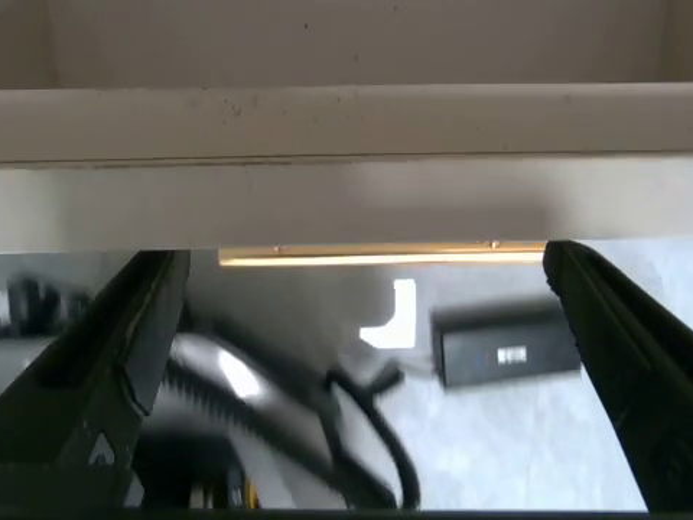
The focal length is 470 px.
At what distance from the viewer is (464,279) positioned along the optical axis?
0.665 metres

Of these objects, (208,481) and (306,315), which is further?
(306,315)

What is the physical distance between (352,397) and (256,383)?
222 mm

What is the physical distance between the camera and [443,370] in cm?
69.1

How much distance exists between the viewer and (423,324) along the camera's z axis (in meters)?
0.673

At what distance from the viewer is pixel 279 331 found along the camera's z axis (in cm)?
65.3

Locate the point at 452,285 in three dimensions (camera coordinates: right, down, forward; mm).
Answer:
(147, 35, 659)

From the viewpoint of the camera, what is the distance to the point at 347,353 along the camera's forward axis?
67.8 cm

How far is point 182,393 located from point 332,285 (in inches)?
10.34

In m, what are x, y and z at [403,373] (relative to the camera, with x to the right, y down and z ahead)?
(0.084, 0.168, 0.702)

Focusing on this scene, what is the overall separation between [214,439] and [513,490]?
22.73 inches

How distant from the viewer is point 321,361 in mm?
677

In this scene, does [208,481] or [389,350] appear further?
[389,350]

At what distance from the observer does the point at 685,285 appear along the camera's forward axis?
699mm

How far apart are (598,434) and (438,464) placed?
0.865 ft

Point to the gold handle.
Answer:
(380,259)

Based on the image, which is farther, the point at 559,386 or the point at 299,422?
the point at 559,386

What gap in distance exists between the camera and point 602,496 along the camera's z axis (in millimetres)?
812
